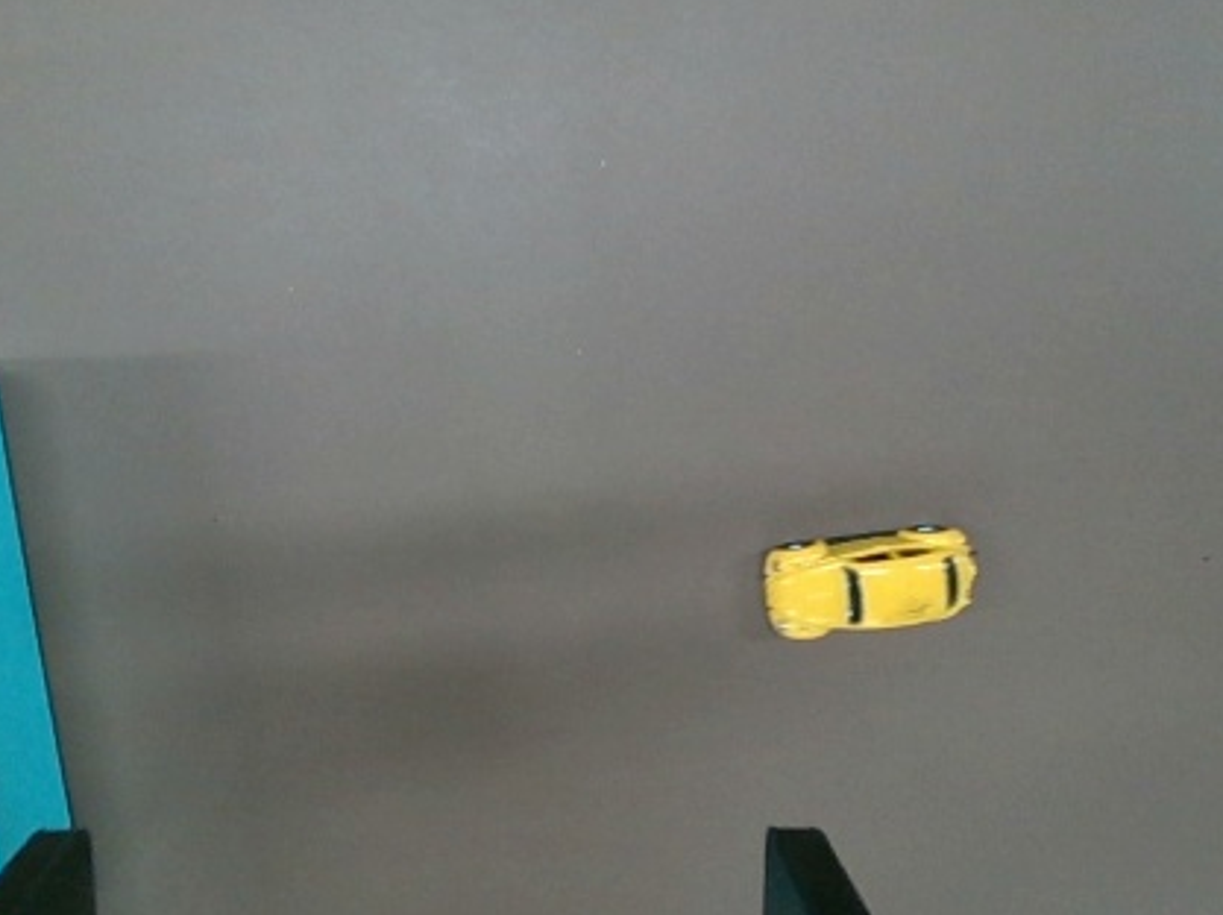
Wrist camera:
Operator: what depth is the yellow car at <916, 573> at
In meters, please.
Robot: roughly 0.516 m
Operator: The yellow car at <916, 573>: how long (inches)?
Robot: roughly 3.8 in
